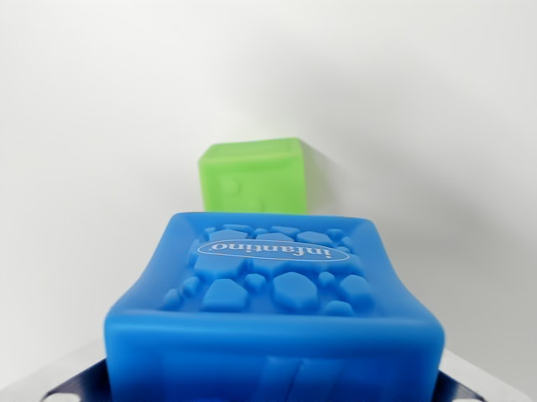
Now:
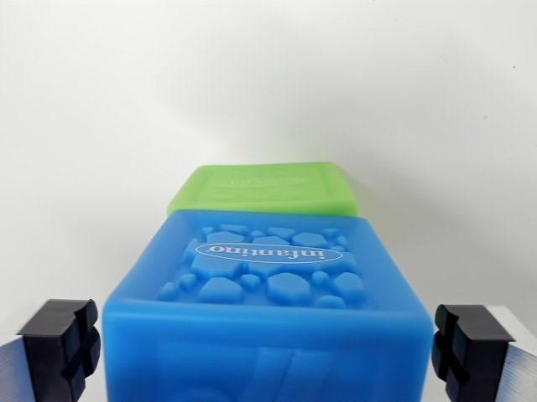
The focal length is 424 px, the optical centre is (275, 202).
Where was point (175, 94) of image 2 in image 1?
[195, 98]
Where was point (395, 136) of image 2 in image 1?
[336, 120]
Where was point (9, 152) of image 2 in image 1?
[90, 139]
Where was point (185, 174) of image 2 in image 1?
[202, 150]
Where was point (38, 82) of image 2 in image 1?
[108, 94]
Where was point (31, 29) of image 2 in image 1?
[104, 61]
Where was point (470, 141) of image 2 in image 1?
[384, 121]
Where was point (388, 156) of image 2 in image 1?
[333, 133]
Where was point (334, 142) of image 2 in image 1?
[297, 125]
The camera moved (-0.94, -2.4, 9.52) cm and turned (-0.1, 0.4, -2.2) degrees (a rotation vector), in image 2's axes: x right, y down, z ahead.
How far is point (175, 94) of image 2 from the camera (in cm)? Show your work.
Same point in image 1: (195, 98)
Lens distortion: small
With the camera's turn undone = (195, 98) rotated by (0.1, -0.4, 2.2) degrees = (196, 94)
Parallax in x = 196 - 175 = 21 px
Pixels from centre = 196 - 275 = -79 px
Depth = (focal length · move right - pixels from centre · move ahead) / parallax = (424 · (-0.94) - (-79) · 9.52) / 21 = (-398.56 - (-752.08)) / 21 = 353.52 / 21 = 16.8 cm
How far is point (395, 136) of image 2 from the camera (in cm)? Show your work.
Same point in image 1: (336, 120)
Lens distortion: small
With the camera's turn undone = (336, 120) rotated by (0.1, -0.4, 2.2) degrees = (336, 122)
Parallax in x = 336 - 395 = -59 px
Pixels from centre = 336 - 275 = 61 px
Depth = (focal length · move right - pixels from centre · move ahead) / parallax = (424 · (-0.94) - 61 · 9.52) / (-59) = (-398.56 - 580.72) / (-59) = -979.28 / (-59) = 16.6 cm
